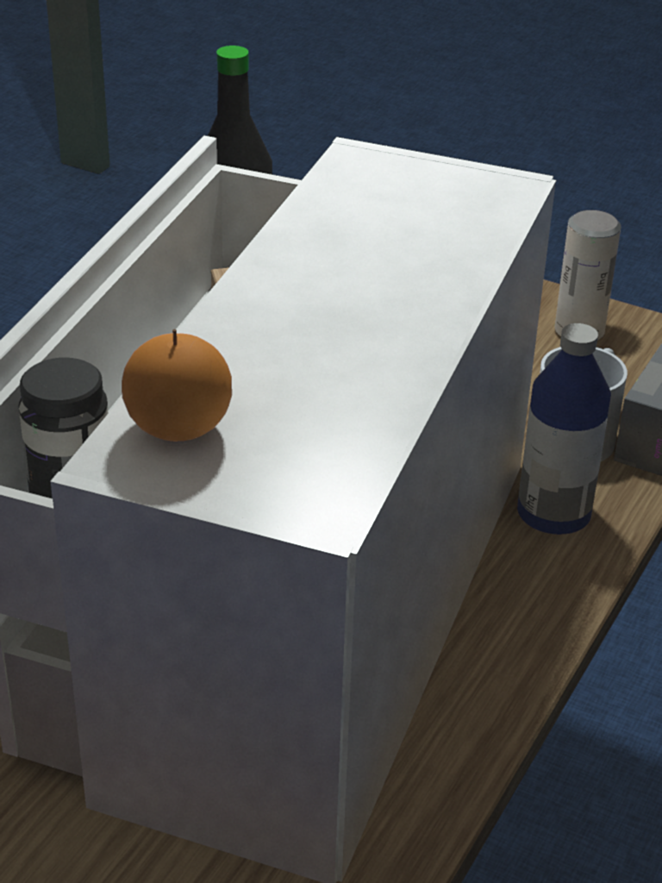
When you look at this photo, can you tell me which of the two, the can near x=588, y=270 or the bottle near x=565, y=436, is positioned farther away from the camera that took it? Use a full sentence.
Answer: Of the can near x=588, y=270 and the bottle near x=565, y=436, the more distant from the viewpoint is the can.
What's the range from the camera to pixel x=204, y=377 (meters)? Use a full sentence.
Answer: From the viewpoint of this photo, pixel x=204, y=377 is 0.920 metres away.
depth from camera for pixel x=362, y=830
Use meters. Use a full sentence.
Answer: The range from the camera to pixel x=362, y=830 is 1.083 metres.
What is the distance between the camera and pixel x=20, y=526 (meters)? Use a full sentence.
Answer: The distance between the lens and pixel x=20, y=526 is 0.978 metres.
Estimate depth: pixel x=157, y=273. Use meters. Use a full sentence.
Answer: The depth of pixel x=157, y=273 is 1.253 metres.
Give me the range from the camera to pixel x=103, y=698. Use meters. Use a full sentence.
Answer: Relative to the camera, pixel x=103, y=698 sits at a depth of 1.020 metres.
